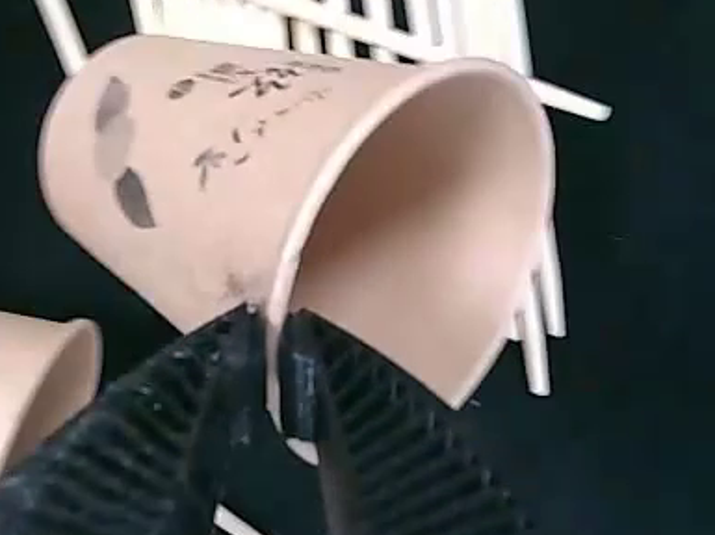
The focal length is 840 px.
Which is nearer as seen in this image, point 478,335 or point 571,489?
point 478,335

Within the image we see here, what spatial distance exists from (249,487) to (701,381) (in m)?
0.151

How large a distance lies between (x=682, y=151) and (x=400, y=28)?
96 mm

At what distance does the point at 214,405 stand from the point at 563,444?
19.4 centimetres

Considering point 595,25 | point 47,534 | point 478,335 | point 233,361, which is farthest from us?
point 595,25

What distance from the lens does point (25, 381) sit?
18.4cm

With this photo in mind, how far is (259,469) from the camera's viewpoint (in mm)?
277

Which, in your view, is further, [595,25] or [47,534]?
[595,25]

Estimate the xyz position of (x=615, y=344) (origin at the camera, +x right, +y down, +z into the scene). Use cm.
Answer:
(8.3, 2.4, 27.6)

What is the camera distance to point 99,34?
22.8 centimetres

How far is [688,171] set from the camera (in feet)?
0.868

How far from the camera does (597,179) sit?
0.856 ft

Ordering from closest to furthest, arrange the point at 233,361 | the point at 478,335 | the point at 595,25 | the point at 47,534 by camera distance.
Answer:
the point at 47,534 → the point at 233,361 → the point at 478,335 → the point at 595,25

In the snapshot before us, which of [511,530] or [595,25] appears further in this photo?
[595,25]

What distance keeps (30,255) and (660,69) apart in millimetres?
194

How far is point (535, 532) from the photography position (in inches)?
3.73

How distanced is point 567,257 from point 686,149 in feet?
0.159

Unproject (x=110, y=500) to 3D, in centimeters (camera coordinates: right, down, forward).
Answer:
(-2.8, 2.6, 9.5)

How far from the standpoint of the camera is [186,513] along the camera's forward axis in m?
0.100

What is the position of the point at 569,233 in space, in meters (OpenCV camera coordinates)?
(0.065, -0.011, 0.264)

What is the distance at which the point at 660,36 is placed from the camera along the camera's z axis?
0.252 meters

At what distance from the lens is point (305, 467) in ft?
0.913

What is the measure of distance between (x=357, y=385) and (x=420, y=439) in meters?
0.013
